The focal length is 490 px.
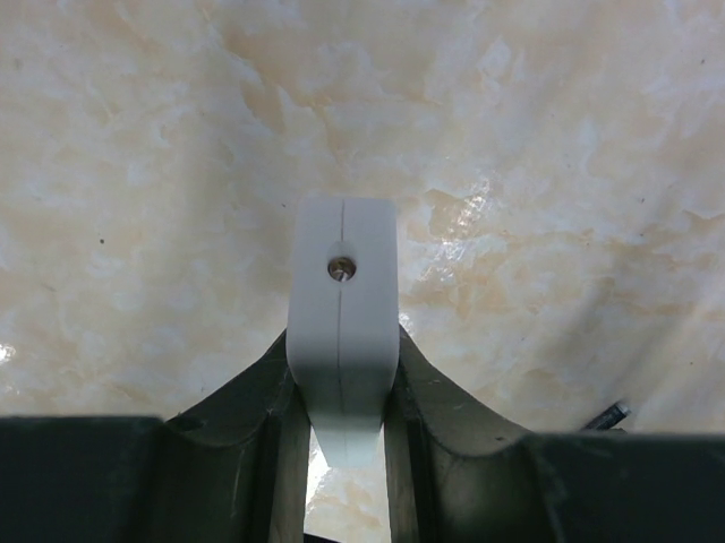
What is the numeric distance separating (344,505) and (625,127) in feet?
0.953

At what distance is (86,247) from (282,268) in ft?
0.329

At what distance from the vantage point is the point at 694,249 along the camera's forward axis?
293mm

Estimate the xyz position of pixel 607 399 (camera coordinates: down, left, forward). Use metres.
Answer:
(0.086, -0.163, 0.329)

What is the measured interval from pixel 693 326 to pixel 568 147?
15.4 cm

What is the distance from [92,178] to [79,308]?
0.237 feet

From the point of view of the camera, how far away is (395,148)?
24.7 cm

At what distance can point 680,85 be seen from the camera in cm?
25.4

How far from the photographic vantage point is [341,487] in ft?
1.077

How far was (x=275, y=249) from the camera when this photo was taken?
0.258 meters

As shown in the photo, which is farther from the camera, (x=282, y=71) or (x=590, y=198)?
(x=590, y=198)

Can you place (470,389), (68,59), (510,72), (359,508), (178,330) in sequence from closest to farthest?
(68,59) → (510,72) → (178,330) → (470,389) → (359,508)

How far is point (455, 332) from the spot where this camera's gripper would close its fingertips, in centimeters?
15.7

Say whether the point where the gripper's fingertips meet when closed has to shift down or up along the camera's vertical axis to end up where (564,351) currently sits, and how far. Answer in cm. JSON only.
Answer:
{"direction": "down", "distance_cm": 3.1}

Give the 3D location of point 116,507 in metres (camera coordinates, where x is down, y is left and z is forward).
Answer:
(0.015, 0.016, 0.031)

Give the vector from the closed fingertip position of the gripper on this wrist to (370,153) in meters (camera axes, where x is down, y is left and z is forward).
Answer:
(-0.079, -0.009, 0.097)

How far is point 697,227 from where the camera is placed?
28.8 cm

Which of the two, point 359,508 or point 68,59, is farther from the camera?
point 359,508

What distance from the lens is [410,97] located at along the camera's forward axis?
238mm

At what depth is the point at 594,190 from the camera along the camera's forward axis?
27.0 centimetres

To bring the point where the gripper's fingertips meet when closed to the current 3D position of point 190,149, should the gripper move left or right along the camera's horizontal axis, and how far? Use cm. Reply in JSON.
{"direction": "left", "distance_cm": 7.8}

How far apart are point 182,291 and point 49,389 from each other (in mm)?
101

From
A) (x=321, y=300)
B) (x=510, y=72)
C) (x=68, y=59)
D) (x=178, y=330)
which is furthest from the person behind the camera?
(x=178, y=330)

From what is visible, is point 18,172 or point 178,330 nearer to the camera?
point 18,172

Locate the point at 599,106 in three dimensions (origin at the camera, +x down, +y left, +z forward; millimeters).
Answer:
(-84, -121, 253)

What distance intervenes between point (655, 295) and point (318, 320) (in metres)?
0.282

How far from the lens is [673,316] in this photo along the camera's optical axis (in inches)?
12.20
